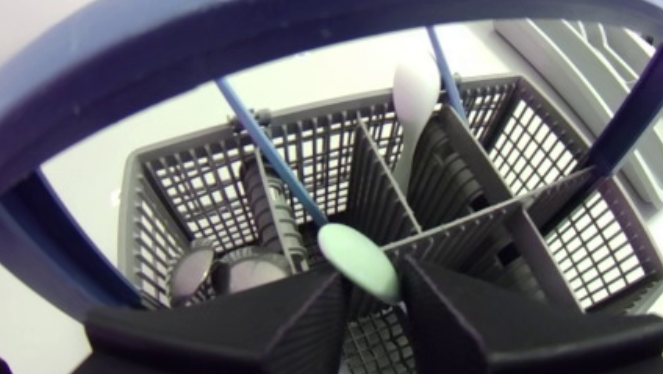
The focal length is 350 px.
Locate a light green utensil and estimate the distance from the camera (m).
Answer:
(360,262), 0.095 m

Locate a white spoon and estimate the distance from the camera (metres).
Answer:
(416, 80), 0.158 metres

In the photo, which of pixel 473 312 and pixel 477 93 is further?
pixel 477 93

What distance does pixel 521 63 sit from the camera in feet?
1.281

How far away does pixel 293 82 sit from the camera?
34.1cm

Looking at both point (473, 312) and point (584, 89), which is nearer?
point (473, 312)

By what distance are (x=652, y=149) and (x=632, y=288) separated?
0.287 metres

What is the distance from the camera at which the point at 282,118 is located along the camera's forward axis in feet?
0.568

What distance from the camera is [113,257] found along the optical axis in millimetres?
232

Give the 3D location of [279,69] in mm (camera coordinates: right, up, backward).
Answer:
(-56, 121, -351)

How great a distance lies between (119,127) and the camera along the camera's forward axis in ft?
0.997

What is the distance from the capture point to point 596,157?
138mm

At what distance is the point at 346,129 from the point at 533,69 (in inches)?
13.34

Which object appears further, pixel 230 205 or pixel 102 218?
pixel 102 218

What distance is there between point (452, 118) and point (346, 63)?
21.8cm

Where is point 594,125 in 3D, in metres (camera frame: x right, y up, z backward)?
(0.293, 0.068, -0.313)

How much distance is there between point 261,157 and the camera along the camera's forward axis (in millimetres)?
169

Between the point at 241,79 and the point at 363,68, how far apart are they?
0.419 feet

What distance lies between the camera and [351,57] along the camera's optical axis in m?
0.370
